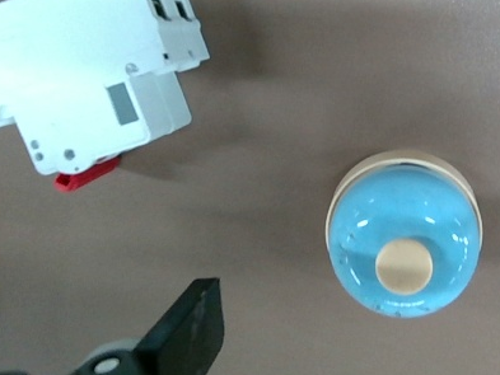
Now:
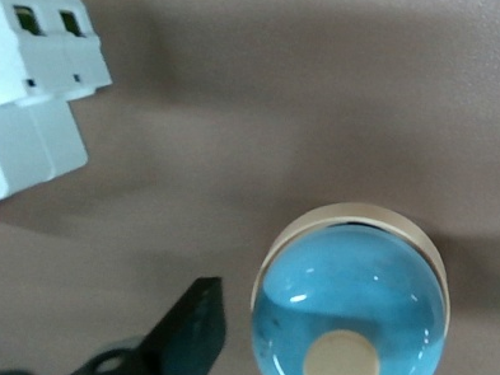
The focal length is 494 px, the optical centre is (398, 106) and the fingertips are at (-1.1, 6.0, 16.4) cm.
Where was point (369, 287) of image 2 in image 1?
[422, 209]
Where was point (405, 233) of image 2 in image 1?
[446, 171]
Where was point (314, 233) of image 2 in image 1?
[375, 171]
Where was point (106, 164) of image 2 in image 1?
[205, 122]
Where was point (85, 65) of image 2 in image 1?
[193, 43]
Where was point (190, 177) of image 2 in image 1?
[272, 132]
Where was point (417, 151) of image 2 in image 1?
[454, 107]
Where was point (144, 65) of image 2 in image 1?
[235, 43]
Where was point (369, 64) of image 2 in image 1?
[414, 38]
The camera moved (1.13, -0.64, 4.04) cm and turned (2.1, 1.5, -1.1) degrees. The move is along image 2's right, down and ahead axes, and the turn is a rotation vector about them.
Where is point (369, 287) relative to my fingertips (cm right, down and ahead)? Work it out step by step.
Match in image 1: (422, 209)
Lens distortion: small
With the camera's turn undone = (422, 209) rotated by (-2.1, -1.5, 1.1) degrees = (407, 228)
Disparity in y = 228 - 287 = -59 px
Pixels from centre = 228 - 106 = 122 px
Depth = (focal length * move down - pixels from centre * move ahead) / disparity = (494 * (-0.64) - 122 * 4.04) / (-59) = (-316.16 - 492.88) / (-59) = -809.04 / (-59) = 13.7 cm
Right of the camera = (x - centre x) * depth / focal length = (369 - 398) * 13.7 / 494 = -0.8 cm
Down from the camera = (y - centre y) * depth / focal length = (287 - 106) * 13.7 / 494 = 5.0 cm
Offset = (right, down, depth) - fingertips = (-0.8, 5.0, 13.7) - (-1.1, 6.0, 16.4) = (0.3, -1.0, -2.7) cm
Between the fingers? maybe
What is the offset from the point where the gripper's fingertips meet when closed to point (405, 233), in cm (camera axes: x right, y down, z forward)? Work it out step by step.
Match in image 1: (446, 171)
Lens distortion: small
With the camera's turn undone = (446, 171) rotated by (-2.1, -1.5, 1.1) degrees = (432, 190)
Disparity in y = 190 - 233 = -43 px
Pixels from centre = 190 - 106 = 84 px
Depth = (focal length * move down - pixels from centre * move ahead) / disparity = (494 * (-0.64) - 84 * 4.04) / (-43) = (-316.16 - 339.36) / (-43) = -655.52 / (-43) = 15.2 cm
Right of the camera = (x - centre x) * depth / focal length = (405 - 398) * 15.2 / 494 = 0.2 cm
Down from the camera = (y - centre y) * depth / focal length = (233 - 106) * 15.2 / 494 = 3.9 cm
Offset = (right, down, depth) - fingertips = (0.2, 3.9, 15.2) - (-1.1, 6.0, 16.4) = (1.3, -2.1, -1.2) cm
Between the fingers? no
